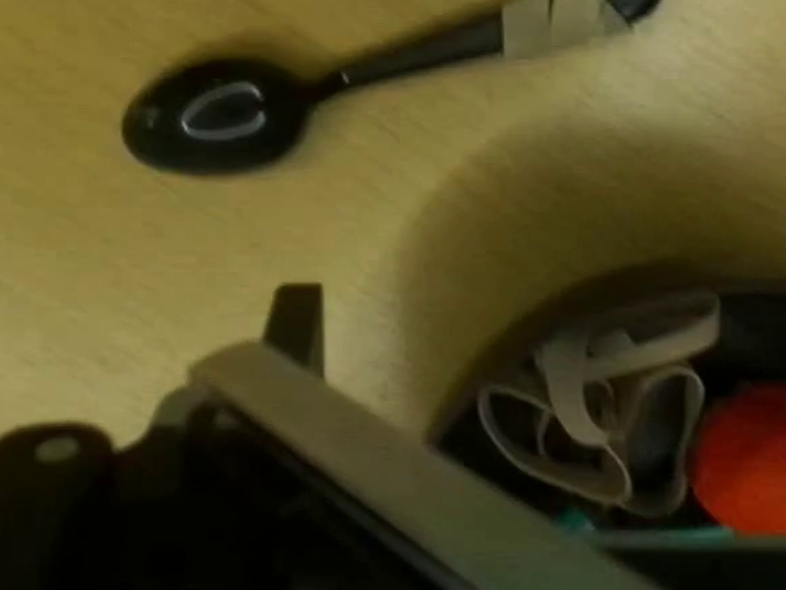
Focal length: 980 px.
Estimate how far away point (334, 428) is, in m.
0.102
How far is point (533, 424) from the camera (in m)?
0.301
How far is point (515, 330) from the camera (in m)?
0.300
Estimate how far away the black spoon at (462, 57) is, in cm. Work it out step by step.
Real size ≈ 14.6 cm
Endpoints: (125, 140), (650, 11)
Size in the image = √((650 − 125)² + (140 − 11)²) = 541 px
Depth = focal length × real size ÷ size in the image = 980 × 14.6 ÷ 541 = 26.4 cm
